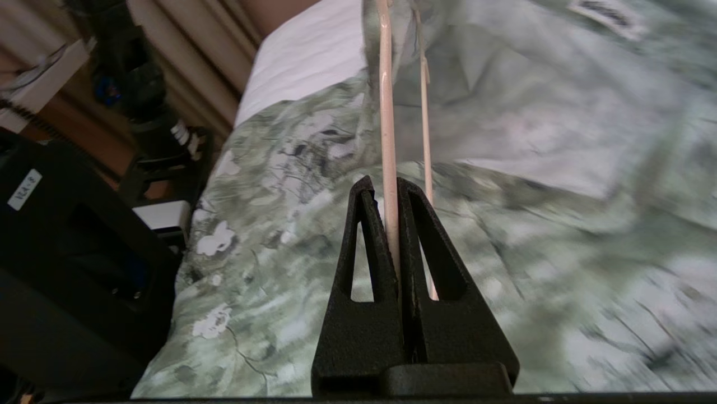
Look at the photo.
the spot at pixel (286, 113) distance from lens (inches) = 19.9
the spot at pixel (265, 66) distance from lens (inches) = 28.4
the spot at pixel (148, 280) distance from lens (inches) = 17.4
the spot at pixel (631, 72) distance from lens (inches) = 11.3
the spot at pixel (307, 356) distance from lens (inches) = 11.1
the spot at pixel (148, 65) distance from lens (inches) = 21.3
